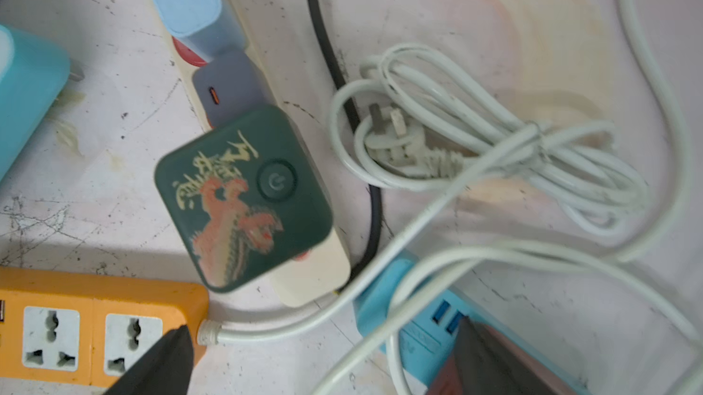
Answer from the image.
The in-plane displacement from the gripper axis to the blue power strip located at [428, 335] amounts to 6 cm right and 7 cm down.
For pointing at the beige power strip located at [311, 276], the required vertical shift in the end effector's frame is down.
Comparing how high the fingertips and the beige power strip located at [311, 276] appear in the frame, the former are lower.
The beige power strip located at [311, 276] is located 9 cm from the end effector's fingertips.
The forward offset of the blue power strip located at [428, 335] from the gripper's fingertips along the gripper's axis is 6 cm.
